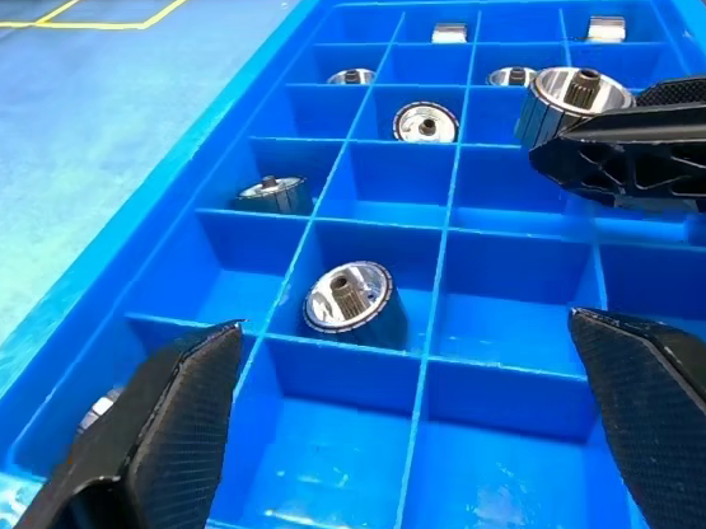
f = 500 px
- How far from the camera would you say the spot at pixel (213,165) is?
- It's 209 millimeters away.
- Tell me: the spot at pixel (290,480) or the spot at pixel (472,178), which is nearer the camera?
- It looks like the spot at pixel (290,480) is nearer.
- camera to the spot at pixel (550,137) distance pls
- Estimated at 169 millimeters.
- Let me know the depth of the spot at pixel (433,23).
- Approximately 328 millimeters.
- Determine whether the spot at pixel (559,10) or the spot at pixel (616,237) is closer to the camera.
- The spot at pixel (616,237).
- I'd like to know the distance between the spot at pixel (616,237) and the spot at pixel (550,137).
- Around 73 millimeters.
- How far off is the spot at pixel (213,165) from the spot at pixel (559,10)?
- My estimate is 241 millimeters.
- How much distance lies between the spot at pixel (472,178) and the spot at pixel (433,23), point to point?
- My estimate is 158 millimeters.
